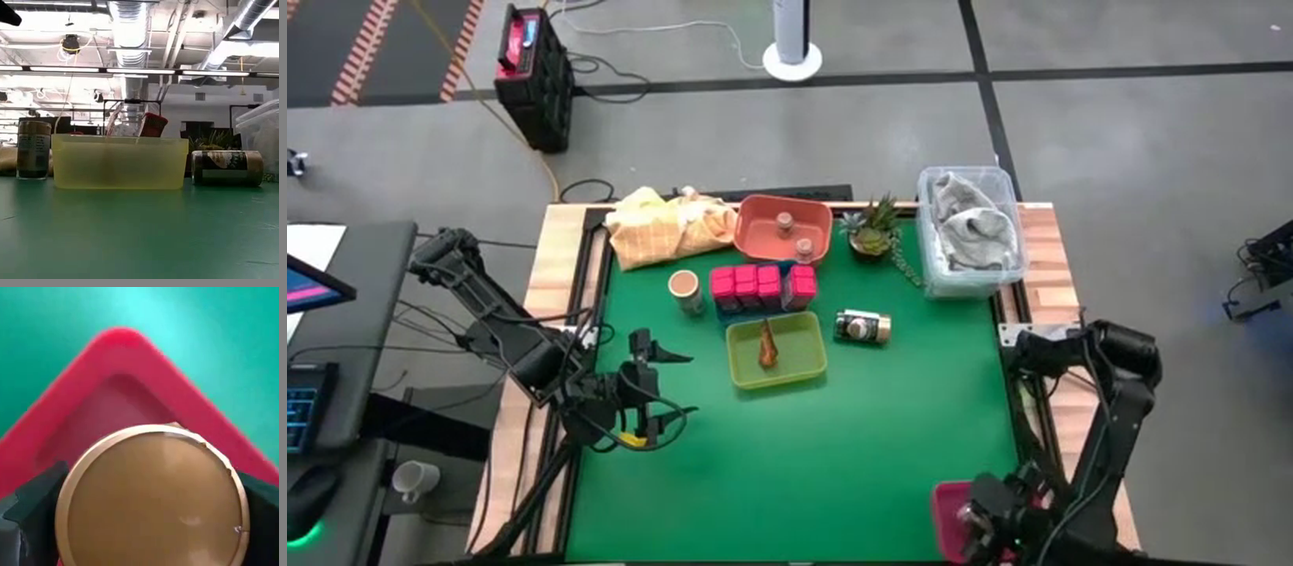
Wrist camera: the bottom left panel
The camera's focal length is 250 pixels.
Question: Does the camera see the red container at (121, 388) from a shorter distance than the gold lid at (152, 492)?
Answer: no

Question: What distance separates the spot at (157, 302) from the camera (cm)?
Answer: about 20.0 cm

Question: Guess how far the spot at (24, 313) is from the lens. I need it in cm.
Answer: about 19.2 cm

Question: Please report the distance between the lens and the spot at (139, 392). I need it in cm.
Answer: about 18.7 cm

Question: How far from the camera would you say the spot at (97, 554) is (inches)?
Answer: about 2.8 in

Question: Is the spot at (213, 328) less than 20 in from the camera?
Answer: yes

